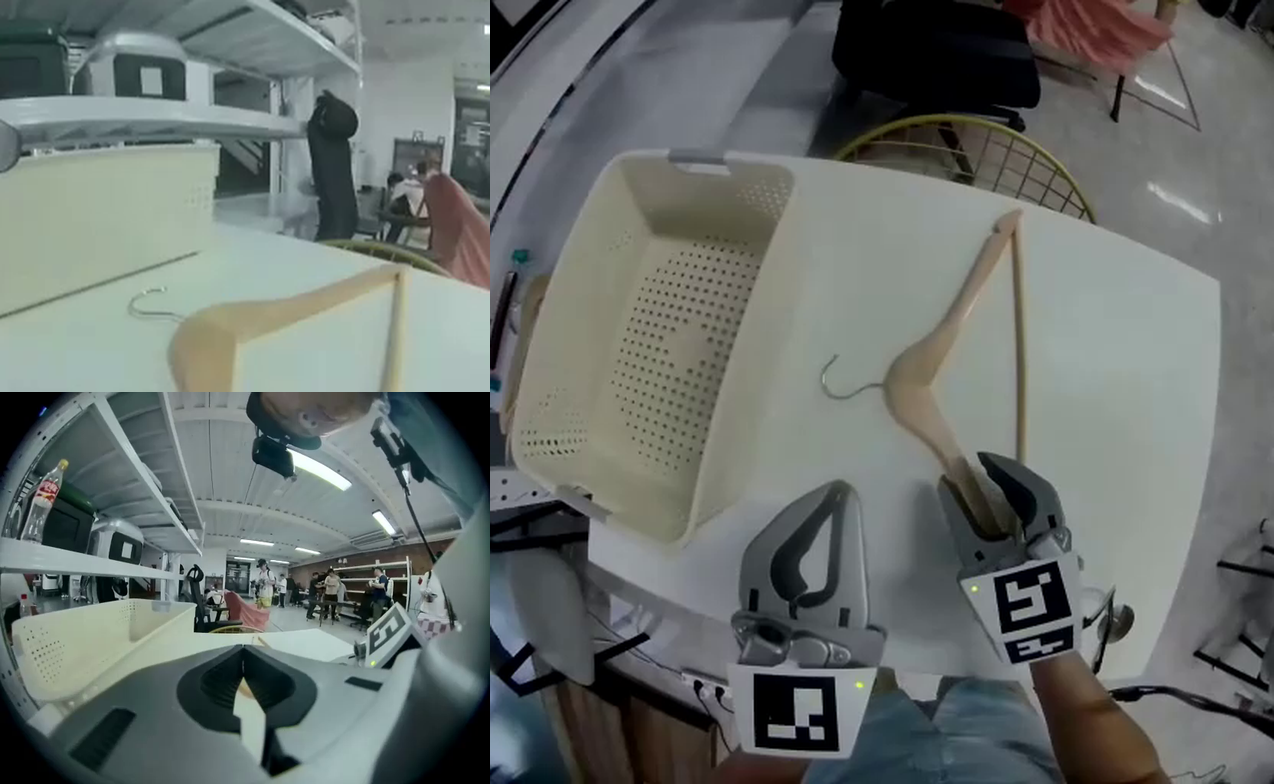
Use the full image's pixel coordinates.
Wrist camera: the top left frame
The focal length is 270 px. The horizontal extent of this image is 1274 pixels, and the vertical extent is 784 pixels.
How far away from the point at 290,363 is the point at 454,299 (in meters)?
0.229

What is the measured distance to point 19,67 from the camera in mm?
473

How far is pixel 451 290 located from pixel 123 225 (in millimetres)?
389

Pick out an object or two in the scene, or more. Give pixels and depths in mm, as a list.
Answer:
- cream container (85,227): 245 mm

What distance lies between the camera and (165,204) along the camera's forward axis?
31.2cm

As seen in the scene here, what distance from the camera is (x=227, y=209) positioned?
1.397 m

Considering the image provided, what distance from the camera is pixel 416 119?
4571 millimetres

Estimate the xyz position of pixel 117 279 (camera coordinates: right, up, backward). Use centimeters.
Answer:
(-14.9, -9.4, -28.4)

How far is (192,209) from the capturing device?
343 millimetres

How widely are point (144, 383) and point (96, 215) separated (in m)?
0.180

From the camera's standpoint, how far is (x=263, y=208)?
4.692ft

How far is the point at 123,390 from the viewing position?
124mm

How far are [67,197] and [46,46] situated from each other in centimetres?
52.9

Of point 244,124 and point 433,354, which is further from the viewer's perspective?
point 244,124

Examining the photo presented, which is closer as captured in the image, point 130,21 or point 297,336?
point 297,336

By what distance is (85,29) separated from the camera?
0.932 m

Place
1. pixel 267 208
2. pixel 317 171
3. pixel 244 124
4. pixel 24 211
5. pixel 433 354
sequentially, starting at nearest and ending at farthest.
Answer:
pixel 433 354 → pixel 24 211 → pixel 244 124 → pixel 317 171 → pixel 267 208

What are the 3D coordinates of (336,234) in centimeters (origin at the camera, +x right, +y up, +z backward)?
(35.3, -13.9, -103.7)
